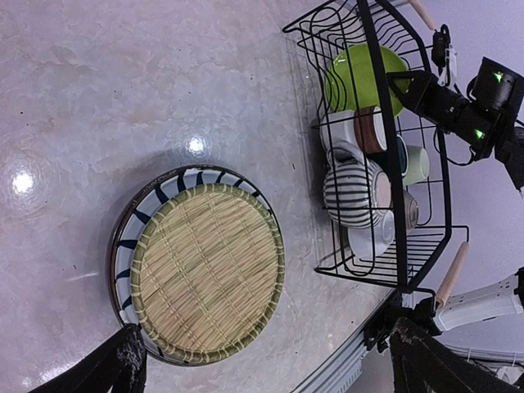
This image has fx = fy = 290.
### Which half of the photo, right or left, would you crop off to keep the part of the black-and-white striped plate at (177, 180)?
right

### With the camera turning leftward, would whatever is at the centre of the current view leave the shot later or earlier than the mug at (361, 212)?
later

